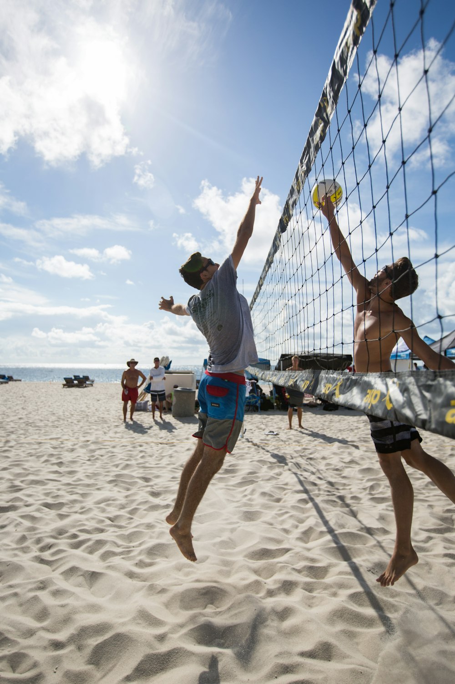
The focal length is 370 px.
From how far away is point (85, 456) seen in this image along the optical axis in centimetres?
477

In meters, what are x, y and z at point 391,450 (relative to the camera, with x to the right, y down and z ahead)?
(0.82, 0.54, 1.87)

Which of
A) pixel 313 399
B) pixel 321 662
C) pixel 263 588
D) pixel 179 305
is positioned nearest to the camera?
pixel 321 662

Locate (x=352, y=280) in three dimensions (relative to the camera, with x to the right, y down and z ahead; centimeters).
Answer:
(76, -37, 226)

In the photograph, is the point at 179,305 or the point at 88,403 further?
the point at 88,403

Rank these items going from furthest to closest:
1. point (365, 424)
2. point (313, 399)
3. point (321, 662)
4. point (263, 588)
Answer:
1. point (313, 399)
2. point (365, 424)
3. point (263, 588)
4. point (321, 662)

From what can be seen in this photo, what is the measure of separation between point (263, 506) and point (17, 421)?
21.2ft

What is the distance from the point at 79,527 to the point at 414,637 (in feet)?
6.95

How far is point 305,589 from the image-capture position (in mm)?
1918

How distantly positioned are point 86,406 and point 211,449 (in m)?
10.6

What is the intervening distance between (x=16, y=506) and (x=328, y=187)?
345 cm

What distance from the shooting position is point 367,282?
7.28 feet

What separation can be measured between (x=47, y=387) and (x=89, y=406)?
14.1m

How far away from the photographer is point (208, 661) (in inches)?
56.4

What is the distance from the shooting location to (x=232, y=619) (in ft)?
5.52

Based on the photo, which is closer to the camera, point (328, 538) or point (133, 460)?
point (328, 538)

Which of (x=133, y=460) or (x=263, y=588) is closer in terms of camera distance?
(x=263, y=588)

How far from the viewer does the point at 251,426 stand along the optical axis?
7.67 meters

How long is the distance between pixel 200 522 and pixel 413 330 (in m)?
2.05

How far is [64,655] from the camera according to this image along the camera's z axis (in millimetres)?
1455

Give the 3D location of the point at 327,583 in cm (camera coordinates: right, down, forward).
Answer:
(53, 127, 197)

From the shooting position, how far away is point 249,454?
5.00 metres

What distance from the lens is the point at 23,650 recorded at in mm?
1478
